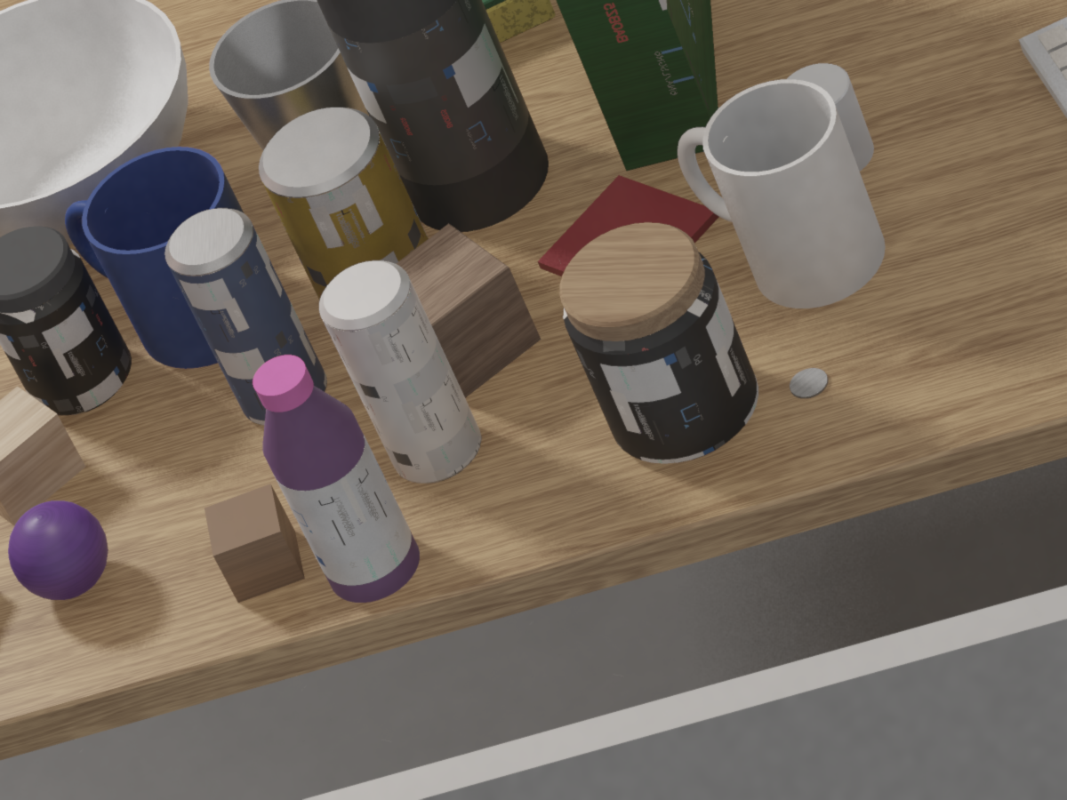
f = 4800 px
1. Estimate depth: the spot at pixel (820,431).
1) 265cm 2) 136cm
1
2. From this vantage point, how far off is the block at (470,306)?
1) 92cm 2) 273cm 3) 158cm
2
3. Say the depth of the jar at (657,343).
1) 260cm 2) 448cm
1
4. What distance separates the block at (470,306) from the can at (400,372)?
1) 9cm 2) 5cm
1
5. Is the spot at pixel (814,120) less than 130cm from the camera?
1) No 2) Yes
1
6. With the spot at pixel (331,465) as zero, what's the depth of the spot at pixel (20,96)?
1) 44cm 2) 31cm
1
7. Depth to the spot at pixel (703,85), please.
1) 2108cm 2) 1079cm 3) 283cm 4) 553cm
3
